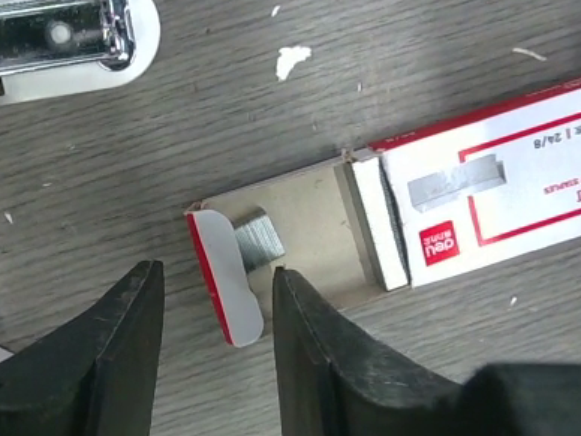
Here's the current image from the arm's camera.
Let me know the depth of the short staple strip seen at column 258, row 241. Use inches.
The camera is 6.2 inches from the short staple strip seen at column 258, row 241.
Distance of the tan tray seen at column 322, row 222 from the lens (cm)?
That's 16.0 centimetres.
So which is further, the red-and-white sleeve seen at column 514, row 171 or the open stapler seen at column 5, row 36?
The red-and-white sleeve lies farther out.
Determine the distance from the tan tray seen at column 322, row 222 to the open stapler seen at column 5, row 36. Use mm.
91 millimetres or so.
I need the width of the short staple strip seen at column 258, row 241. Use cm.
My estimate is 1.0 centimetres.
